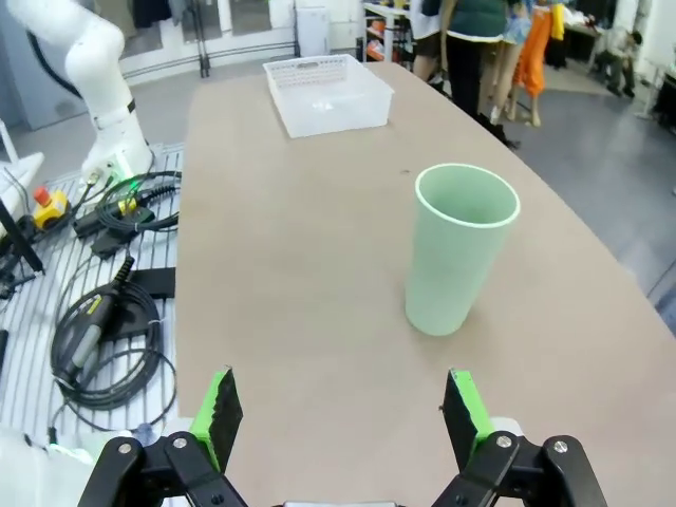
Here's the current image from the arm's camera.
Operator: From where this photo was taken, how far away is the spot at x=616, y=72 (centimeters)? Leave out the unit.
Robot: 345.0
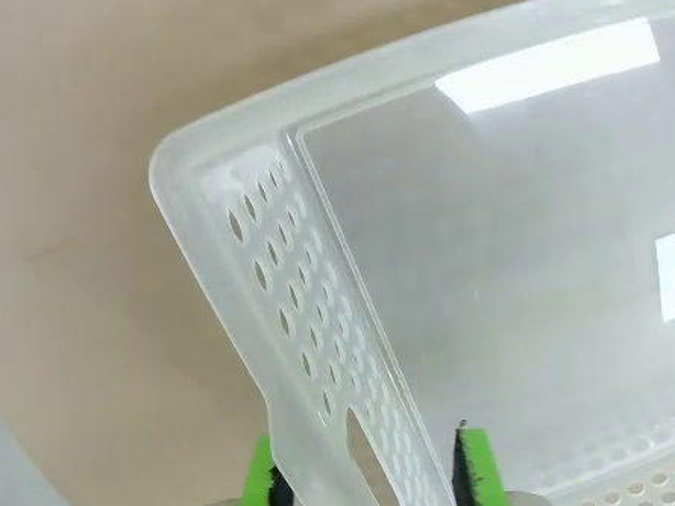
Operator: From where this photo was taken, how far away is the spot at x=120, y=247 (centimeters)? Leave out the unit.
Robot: 17.9
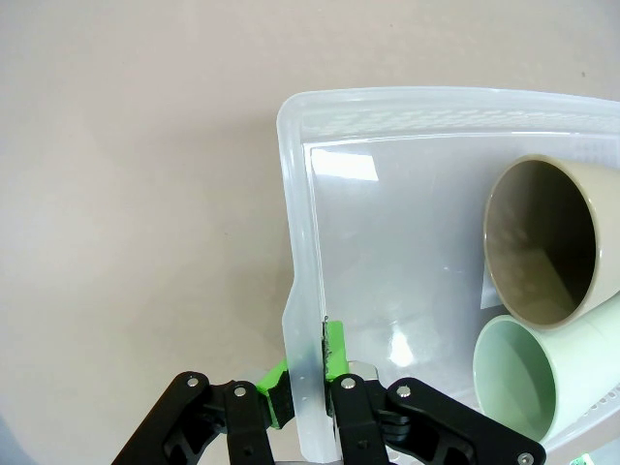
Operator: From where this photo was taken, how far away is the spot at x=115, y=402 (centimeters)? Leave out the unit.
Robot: 26.8
